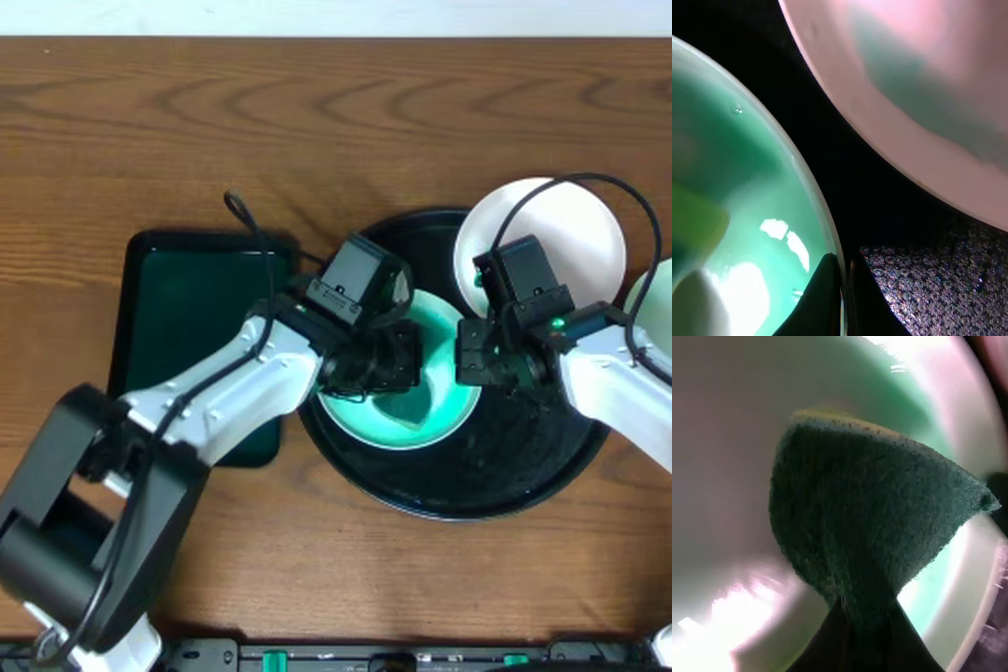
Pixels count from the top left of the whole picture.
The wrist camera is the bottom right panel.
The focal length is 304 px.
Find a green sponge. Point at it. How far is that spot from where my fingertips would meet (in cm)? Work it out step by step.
Where the fingertips would meet: pixel (863, 611), depth ≈ 9.5 cm
Green sponge: pixel (864, 504), depth ≈ 8.4 cm
Ahead = object depth − fingertip depth = 8.4 − 9.5 = -1.1 cm
Right of the fingertips ≈ 0.0 cm
Down from the fingertips ≈ -3.4 cm
Distance = √(ahead² + right² + down²) = √((-1.1)² + 0.0² + (-3.4)²) = 3.6 cm
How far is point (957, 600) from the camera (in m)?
0.15
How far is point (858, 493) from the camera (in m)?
0.08
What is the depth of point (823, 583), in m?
0.09
